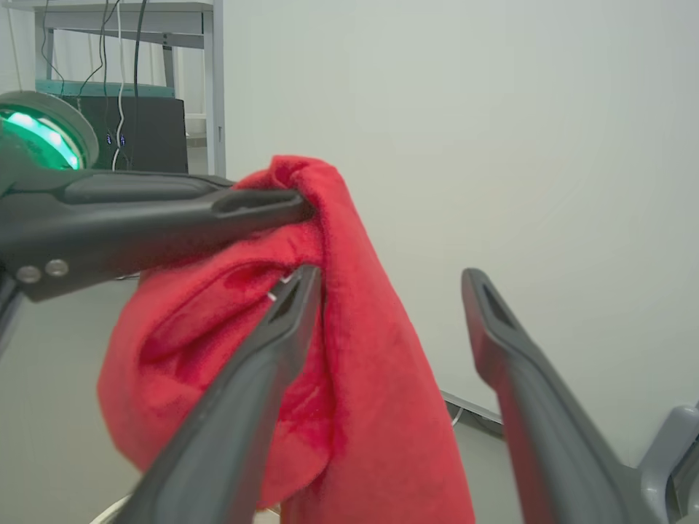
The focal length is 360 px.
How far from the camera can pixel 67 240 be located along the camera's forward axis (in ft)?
0.289

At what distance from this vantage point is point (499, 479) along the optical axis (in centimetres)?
61.9

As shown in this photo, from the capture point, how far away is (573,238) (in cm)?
49.5

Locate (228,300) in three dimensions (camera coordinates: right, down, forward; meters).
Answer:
(-0.029, 0.009, 0.090)

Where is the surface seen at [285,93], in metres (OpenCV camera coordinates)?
(-0.119, -0.313, 0.672)

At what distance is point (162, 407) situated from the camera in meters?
0.080

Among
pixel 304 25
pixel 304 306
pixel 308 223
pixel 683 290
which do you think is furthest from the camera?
pixel 304 25

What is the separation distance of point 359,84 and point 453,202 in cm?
25.2

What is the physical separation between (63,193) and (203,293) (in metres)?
0.047

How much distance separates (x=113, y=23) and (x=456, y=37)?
3.261 ft

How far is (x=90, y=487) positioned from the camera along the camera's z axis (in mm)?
586

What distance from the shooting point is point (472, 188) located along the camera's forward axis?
0.550 m

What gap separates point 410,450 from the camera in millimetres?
99

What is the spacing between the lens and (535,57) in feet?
1.474

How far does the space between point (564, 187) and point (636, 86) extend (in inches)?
5.88

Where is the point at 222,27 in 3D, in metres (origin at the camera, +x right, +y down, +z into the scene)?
(-0.242, -0.448, 0.695)

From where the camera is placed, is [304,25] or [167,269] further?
[304,25]

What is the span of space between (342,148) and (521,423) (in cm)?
63.2

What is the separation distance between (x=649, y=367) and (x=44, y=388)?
1109mm

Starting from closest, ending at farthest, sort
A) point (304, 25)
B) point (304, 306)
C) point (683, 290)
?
point (304, 306)
point (683, 290)
point (304, 25)

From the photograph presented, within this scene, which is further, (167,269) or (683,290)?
(683,290)

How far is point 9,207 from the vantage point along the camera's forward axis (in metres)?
0.090
